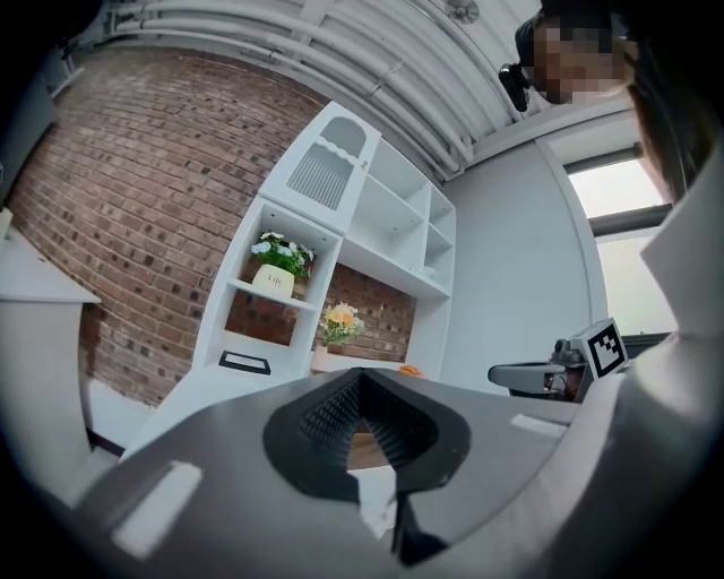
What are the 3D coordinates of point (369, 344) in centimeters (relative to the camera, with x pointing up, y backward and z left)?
(-33.9, -97.0, -4.4)

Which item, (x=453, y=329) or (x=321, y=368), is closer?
(x=321, y=368)

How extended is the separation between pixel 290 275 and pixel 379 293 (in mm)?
629

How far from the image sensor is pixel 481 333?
3.294 feet

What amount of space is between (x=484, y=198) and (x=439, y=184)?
0.58 meters

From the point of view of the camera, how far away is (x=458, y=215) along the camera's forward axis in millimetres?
1442

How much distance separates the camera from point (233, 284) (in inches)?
14.89

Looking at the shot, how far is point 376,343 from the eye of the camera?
1.00 meters

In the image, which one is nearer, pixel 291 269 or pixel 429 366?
pixel 291 269

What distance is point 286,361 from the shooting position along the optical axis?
59.6 centimetres

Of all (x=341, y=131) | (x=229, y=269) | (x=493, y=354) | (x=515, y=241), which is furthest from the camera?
(x=515, y=241)

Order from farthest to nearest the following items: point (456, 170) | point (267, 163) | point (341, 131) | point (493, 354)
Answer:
point (456, 170) → point (493, 354) → point (267, 163) → point (341, 131)

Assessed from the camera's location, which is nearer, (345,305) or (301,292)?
(345,305)

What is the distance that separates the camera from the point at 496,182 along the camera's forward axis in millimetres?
1184

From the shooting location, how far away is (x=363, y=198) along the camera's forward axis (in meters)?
0.79

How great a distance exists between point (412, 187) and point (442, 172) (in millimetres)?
774

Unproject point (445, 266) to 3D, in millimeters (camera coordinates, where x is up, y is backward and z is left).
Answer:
(126, -982, -510)

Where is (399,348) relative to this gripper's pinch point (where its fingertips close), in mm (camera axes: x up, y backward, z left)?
(-370, -997, -250)

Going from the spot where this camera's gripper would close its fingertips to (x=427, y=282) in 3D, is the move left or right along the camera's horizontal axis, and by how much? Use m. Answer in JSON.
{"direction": "right", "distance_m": 0.306}

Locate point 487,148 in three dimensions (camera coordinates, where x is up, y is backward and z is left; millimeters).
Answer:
(1341, -1156, -1211)

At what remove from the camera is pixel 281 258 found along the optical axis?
490mm

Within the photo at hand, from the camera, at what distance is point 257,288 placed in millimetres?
412

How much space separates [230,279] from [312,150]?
51.9cm

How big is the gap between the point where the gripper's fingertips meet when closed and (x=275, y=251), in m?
0.48

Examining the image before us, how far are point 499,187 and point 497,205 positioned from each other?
21.6cm

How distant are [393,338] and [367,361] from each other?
0.926ft

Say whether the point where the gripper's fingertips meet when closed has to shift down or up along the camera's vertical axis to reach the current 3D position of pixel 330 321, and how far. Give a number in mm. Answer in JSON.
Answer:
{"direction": "down", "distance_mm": 65}
